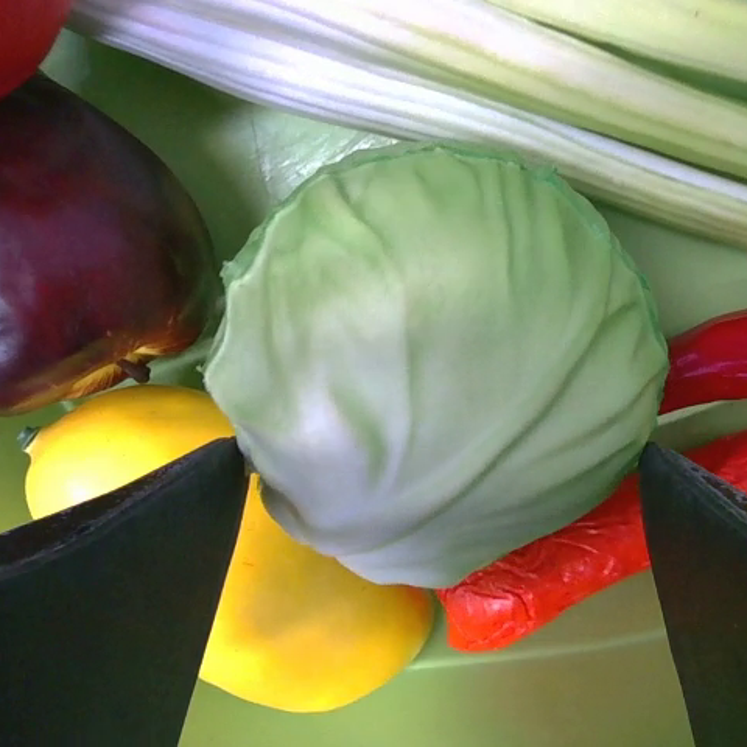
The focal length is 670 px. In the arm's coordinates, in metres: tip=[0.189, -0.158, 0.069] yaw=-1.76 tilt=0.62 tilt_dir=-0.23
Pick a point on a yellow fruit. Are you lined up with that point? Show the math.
Yellow fruit: pixel (296, 624)
Going straight down, the gripper lands at: (442, 456)
Offset right in the picture ≈ -0.037 m
Offset up in the picture ≈ -0.050 m
Picture right, in the arm's axes = (cos(yaw), sin(yaw)) = (cos(-1.76), sin(-1.76)) = (-0.188, -0.982)
Picture up, in the arm's axes = (-sin(yaw), cos(yaw)) = (0.982, -0.188)
Move = offset right × picture right + offset up × picture up = -0.037 × (-0.188, -0.982) + (-0.050) × (0.982, -0.188) = (-0.042, 0.046) m
Goal = tip + move = (0.189, -0.158) + (-0.042, 0.046) = (0.147, -0.112) m
Distance to move = √((-0.042)² + 0.046²) = 0.062 m
Lined up (within 0.02 m)? 0.062 ≥ 0.02, so no
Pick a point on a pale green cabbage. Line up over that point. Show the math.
Pale green cabbage: pixel (434, 358)
Going straight down, the gripper lands at: (442, 456)
Offset right in the picture ≈ 0.000 m
Offset up in the picture ≈ 0.028 m
Picture right, in the arm's axes = (cos(yaw), sin(yaw)) = (cos(-1.76), sin(-1.76)) = (-0.188, -0.982)
Picture up, in the arm's axes = (-sin(yaw), cos(yaw)) = (0.982, -0.188)
Move = offset right × picture right + offset up × picture up = 0.000 × (-0.188, -0.982) + 0.028 × (0.982, -0.188) = (0.027, -0.005) m
Goal = tip + move = (0.189, -0.158) + (0.027, -0.005) = (0.216, -0.163) m
Distance to move = √(0.027² + (-0.005)²) = 0.027 m
Lined up before the move (within 0.02 m)? 0.027 ≥ 0.02, so no
